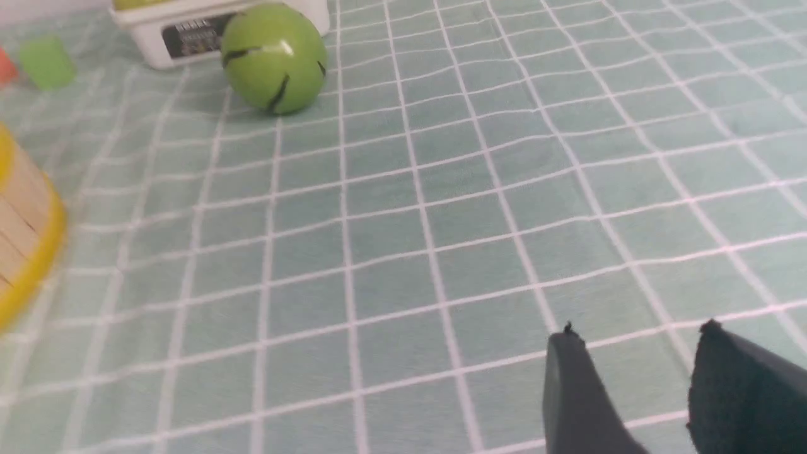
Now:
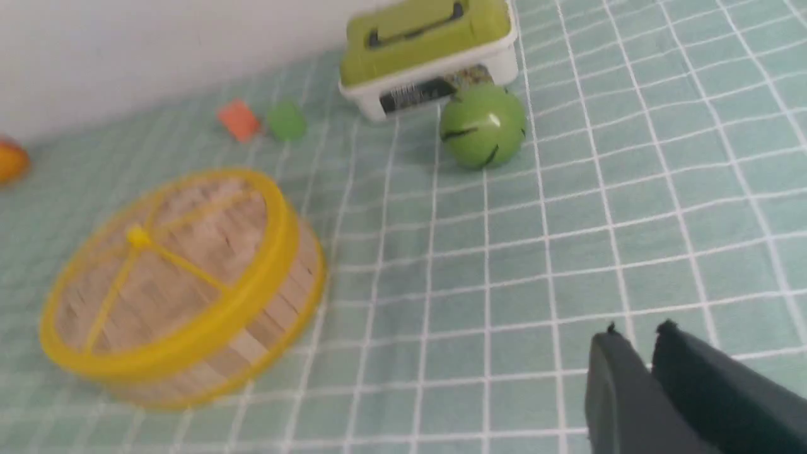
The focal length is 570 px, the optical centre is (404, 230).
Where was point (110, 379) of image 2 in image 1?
out of view
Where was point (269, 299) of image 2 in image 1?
out of view
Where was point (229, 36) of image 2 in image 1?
out of view
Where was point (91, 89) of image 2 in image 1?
out of view
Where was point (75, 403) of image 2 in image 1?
out of view
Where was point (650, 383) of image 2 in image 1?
on the gripper
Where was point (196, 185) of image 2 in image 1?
out of view
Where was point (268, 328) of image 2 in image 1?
out of view
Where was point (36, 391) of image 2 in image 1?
out of view
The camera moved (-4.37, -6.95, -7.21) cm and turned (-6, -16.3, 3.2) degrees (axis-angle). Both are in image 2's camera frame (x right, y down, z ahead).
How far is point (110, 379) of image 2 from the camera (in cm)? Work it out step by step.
In image 1: out of view, so can't triangulate
Estimated depth ≈ 35.9 cm
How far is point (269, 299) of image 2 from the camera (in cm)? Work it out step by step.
In image 1: out of view, so can't triangulate
Estimated depth ≈ 38.0 cm
